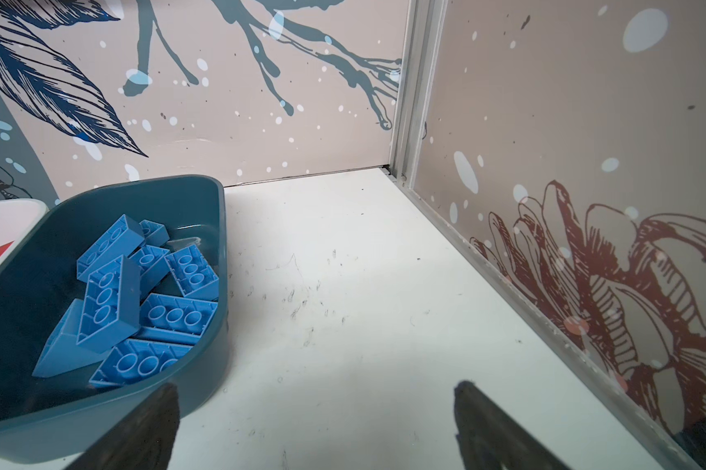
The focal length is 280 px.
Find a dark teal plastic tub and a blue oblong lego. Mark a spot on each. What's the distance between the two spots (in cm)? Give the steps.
Dark teal plastic tub: at (29, 419), depth: about 12.7 cm
Blue oblong lego: at (111, 303), depth: about 20.8 cm
Offset in the image plane: about 3.9 cm
Depth offset = 20.8 - 12.7 = 8.1 cm
Straight-line distance = sqrt(offset in the image plane^2 + depth offset^2) = sqrt(3.9^2 + 8.1^2) = 9.0 cm
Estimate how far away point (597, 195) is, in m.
0.230
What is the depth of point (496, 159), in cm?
32.4
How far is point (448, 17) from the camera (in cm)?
36.7
